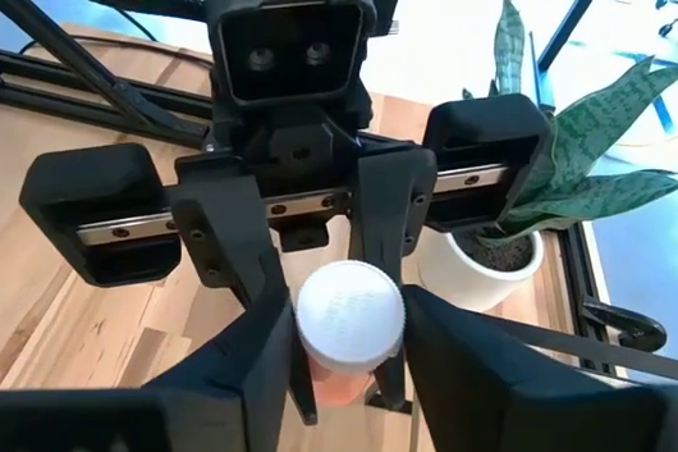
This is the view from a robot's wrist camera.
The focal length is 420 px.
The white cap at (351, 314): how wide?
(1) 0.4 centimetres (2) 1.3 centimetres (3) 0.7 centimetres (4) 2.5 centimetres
(4) 2.5 centimetres
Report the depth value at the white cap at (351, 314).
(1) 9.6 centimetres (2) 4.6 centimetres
(1) 9.6 centimetres
